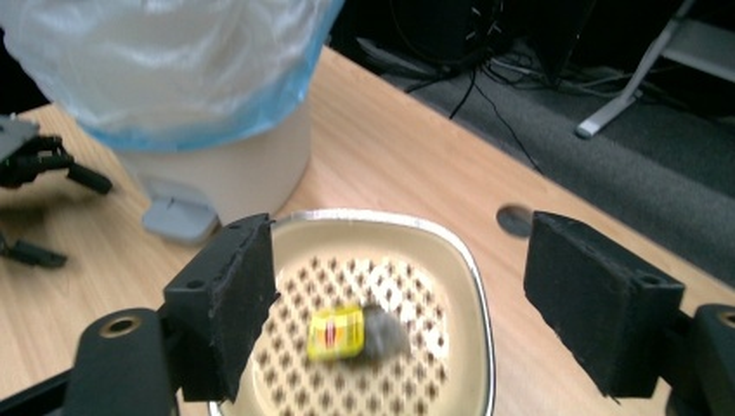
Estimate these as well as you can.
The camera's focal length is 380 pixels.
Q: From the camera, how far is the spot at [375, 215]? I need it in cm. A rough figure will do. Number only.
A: 25
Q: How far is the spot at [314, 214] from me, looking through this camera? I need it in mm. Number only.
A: 245
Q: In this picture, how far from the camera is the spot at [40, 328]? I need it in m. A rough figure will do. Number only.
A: 0.32
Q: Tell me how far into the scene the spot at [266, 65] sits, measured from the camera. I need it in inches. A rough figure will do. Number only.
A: 10
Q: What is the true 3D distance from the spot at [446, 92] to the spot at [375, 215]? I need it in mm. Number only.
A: 1632
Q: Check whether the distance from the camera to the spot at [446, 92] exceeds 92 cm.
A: yes
